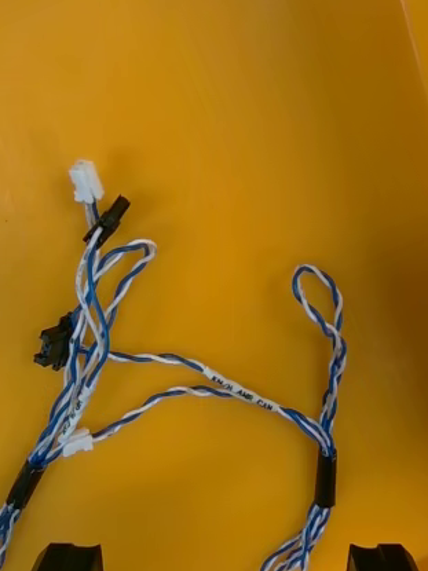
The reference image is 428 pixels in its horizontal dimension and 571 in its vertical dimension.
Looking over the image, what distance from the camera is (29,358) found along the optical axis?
0.465 ft

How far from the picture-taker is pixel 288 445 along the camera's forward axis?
157mm

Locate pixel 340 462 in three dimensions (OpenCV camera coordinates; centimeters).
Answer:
(3.8, 5.4, 16.2)

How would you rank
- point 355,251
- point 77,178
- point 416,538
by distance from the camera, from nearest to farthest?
point 77,178 < point 355,251 < point 416,538

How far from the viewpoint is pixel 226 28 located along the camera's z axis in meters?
0.12

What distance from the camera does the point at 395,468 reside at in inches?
6.48

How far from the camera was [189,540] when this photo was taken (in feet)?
0.54

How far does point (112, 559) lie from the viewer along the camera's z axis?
6.50 inches

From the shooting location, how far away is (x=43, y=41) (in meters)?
0.12

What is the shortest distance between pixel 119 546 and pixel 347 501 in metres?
0.07

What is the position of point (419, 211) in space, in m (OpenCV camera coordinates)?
(0.053, -0.019, 0.140)

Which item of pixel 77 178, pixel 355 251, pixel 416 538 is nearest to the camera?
pixel 77 178

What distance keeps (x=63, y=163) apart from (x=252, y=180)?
0.04 m

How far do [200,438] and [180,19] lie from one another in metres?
0.11

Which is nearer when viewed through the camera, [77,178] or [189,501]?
[77,178]

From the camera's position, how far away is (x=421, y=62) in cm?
12.8

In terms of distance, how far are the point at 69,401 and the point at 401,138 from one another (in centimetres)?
10.6

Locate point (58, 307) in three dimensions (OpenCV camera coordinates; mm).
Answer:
(-39, 6, 138)

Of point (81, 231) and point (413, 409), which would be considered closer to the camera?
point (81, 231)

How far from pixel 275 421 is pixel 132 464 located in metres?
0.04

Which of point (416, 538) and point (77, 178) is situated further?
point (416, 538)

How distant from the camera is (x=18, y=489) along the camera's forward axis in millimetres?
148

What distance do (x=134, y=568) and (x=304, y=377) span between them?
0.08m
